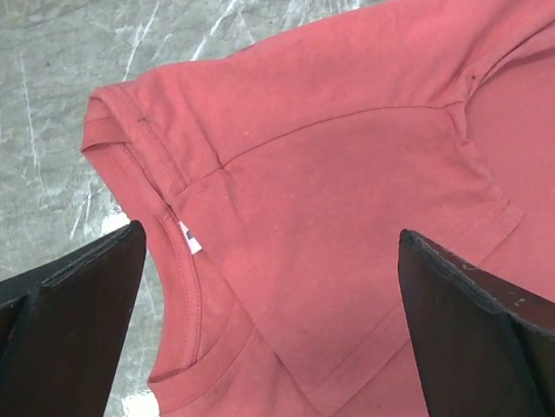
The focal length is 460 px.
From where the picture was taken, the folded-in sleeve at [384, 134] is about 32 centimetres away.
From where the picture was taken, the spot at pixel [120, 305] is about 13 centimetres away.
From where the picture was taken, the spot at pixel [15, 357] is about 8 centimetres away.
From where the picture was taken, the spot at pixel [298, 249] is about 32 centimetres away.
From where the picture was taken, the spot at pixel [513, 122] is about 33 centimetres away.
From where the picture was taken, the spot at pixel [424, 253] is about 12 centimetres away.
